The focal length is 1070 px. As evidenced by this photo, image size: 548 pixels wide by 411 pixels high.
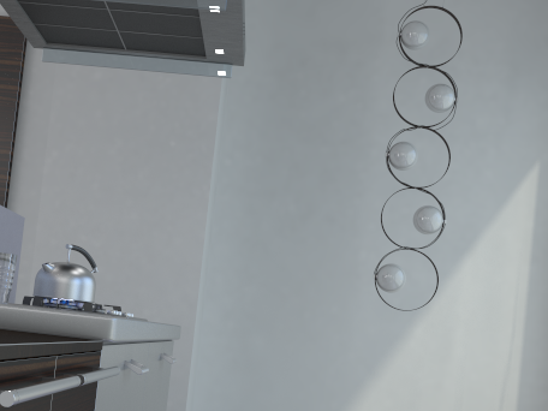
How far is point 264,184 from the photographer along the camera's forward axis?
6.66m

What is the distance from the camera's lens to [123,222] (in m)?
5.75

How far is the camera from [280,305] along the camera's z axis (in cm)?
657

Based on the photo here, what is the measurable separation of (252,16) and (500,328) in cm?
245

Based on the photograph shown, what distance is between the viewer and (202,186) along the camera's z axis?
19.0 ft

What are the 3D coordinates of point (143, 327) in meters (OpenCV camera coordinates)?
(-0.36, 0.34, 2.92)

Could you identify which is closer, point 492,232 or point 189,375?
point 189,375

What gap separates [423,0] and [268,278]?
77.5 inches

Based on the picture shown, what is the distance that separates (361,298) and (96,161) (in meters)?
1.88

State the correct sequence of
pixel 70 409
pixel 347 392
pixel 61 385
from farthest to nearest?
pixel 347 392
pixel 70 409
pixel 61 385

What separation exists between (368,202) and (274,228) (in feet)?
1.95

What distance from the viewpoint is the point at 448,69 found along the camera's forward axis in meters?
6.77

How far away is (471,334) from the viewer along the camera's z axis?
259 inches

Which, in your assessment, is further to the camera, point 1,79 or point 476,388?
point 476,388

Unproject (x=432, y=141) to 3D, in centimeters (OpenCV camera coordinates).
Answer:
(96, -39, 671)

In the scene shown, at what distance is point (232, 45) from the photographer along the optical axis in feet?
13.9

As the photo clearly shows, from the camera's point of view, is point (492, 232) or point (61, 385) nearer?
point (61, 385)

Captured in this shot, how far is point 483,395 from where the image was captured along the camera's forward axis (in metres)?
6.53

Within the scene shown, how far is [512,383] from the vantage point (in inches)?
258

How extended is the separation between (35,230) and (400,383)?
2409 mm

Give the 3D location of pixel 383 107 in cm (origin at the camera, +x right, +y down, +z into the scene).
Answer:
(67, -60, 673)

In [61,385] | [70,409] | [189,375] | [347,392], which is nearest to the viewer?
[61,385]

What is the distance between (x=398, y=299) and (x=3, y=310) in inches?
177
